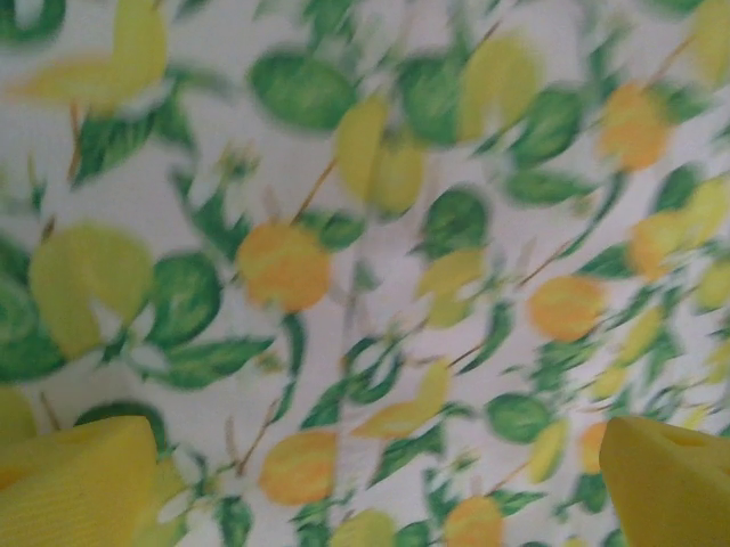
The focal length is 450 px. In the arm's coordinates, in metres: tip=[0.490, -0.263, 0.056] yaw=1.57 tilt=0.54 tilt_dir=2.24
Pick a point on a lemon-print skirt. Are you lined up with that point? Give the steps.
Lemon-print skirt: pixel (379, 247)
Spot straight below the gripper: (328, 392)
Error right in the image ≈ 0.014 m
Error up in the image ≈ 0.038 m
Image right, in the arm's axes = (cos(yaw), sin(yaw)) = (cos(1.57), sin(1.57)) = (0.001, 1.000)
Image up, in the arm's axes = (-sin(yaw), cos(yaw)) = (-1.000, 0.001)
Move = error right * image right + error up * image up = 0.014 * (0.001, 1.000) + 0.038 * (-1.000, 0.001) = (-0.038, 0.014) m
Goal = tip + move = (0.490, -0.263) + (-0.038, 0.014) = (0.452, -0.249) m
Length of the move = sqrt((-0.038)^2 + 0.014^2) = 0.040 m
Lined up (within 0.02 m)? 0.040 >= 0.02, so no
